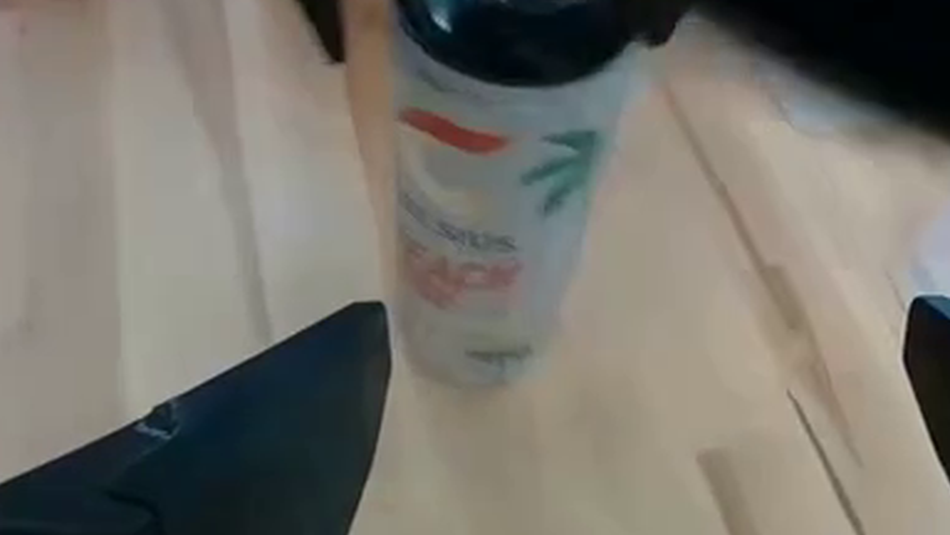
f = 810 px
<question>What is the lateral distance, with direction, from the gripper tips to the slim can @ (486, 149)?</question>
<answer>left: 32 mm</answer>
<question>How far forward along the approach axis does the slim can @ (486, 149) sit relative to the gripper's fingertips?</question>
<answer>about 72 mm</answer>
